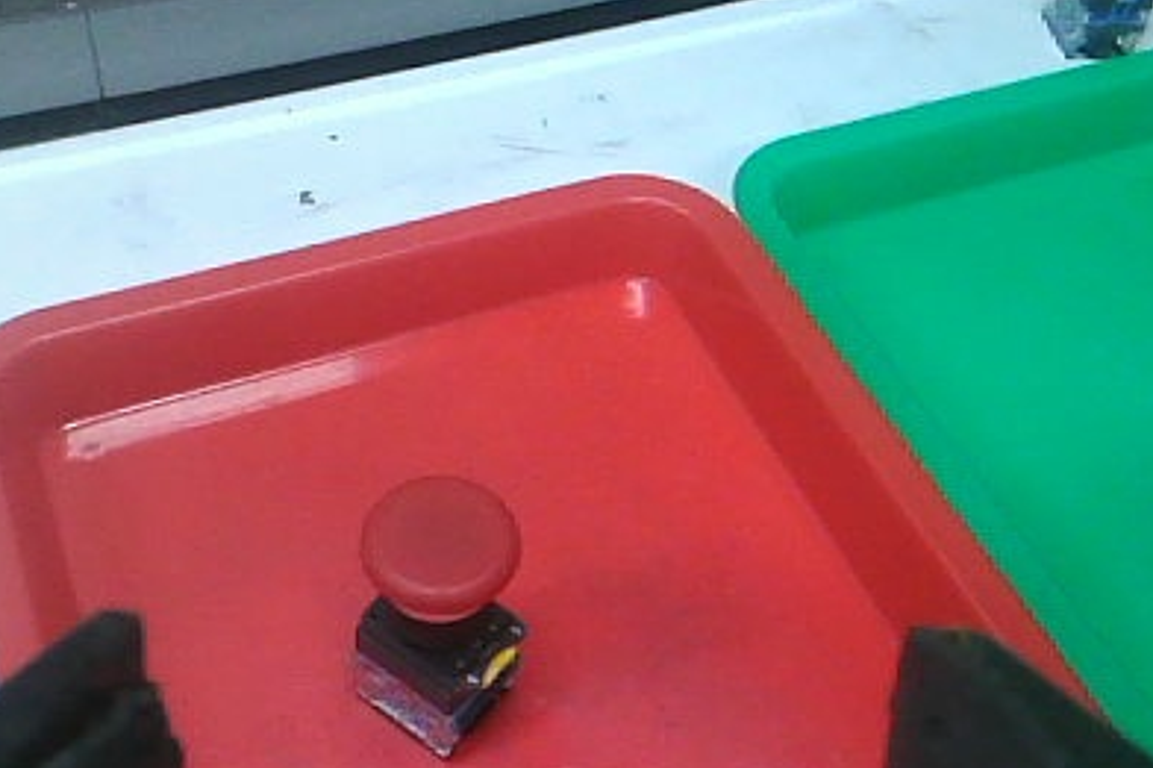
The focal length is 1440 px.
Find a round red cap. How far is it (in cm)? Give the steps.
Pixel: (439, 545)
Edge pixels: (386, 598), (492, 492)
Size in the image = sqrt((492 - 386)**2 + (598 - 492)**2) = 150 px
True size ~ 3.7 cm
Depth = focal length * true size / size in the image = 1440 * 3.7 / 150 = 35.5 cm
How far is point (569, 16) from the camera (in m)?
0.60
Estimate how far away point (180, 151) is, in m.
0.54
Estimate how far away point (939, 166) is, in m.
0.55
